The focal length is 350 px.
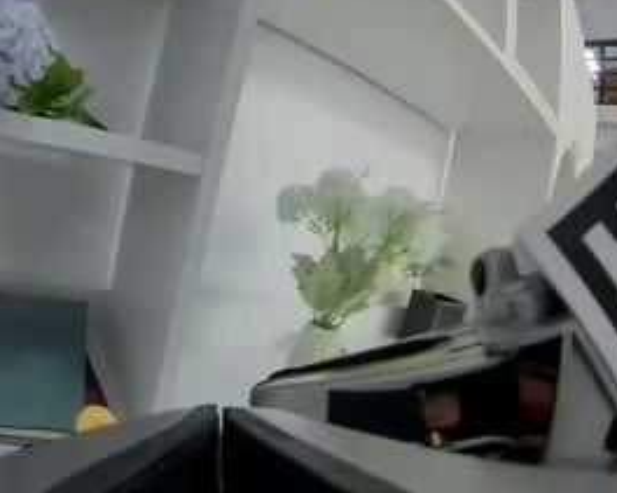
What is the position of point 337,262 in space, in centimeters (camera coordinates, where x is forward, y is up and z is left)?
(35.0, -1.6, -2.9)

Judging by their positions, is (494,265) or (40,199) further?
(40,199)

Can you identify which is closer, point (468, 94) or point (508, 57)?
point (508, 57)

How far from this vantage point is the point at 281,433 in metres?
0.089

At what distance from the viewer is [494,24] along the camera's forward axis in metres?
0.474

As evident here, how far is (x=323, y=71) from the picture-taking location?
566 millimetres

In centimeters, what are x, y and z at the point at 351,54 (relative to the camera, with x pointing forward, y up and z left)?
(54.0, 30.8, -8.1)

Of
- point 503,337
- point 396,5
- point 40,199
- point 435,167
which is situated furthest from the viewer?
point 435,167

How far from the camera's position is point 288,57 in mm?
517

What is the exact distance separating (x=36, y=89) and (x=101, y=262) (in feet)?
0.903

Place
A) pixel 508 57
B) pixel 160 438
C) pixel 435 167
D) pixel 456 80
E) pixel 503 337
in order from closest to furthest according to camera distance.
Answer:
1. pixel 160 438
2. pixel 503 337
3. pixel 508 57
4. pixel 456 80
5. pixel 435 167

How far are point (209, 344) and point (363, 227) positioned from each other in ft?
1.048

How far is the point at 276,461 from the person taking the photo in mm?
80

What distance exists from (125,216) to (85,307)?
12.7 cm

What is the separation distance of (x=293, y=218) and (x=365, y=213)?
0.223 feet

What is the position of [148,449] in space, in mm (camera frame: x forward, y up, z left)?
(68, -47, 34)

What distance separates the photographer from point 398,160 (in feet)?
2.406

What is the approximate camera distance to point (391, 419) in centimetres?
12.4

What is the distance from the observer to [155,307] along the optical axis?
26.2cm

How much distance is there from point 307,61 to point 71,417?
22.49 inches

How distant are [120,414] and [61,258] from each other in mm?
213

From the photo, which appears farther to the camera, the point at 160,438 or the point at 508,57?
the point at 508,57

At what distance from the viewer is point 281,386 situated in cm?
14.7
